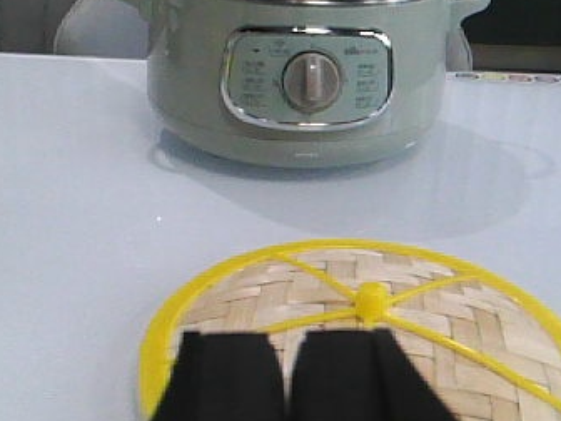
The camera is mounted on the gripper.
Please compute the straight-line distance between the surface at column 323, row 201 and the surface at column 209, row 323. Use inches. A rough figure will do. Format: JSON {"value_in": 8}
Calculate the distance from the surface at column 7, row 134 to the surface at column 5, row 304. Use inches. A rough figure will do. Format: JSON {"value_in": 10}
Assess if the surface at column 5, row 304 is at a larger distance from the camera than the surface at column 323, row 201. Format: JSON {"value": false}
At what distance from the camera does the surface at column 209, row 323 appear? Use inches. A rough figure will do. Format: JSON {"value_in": 16}
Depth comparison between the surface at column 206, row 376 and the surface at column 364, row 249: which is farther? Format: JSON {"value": "surface at column 364, row 249"}
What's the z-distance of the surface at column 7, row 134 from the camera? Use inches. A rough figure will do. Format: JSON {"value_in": 27}
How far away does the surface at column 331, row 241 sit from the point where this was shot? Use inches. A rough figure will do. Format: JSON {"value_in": 20}
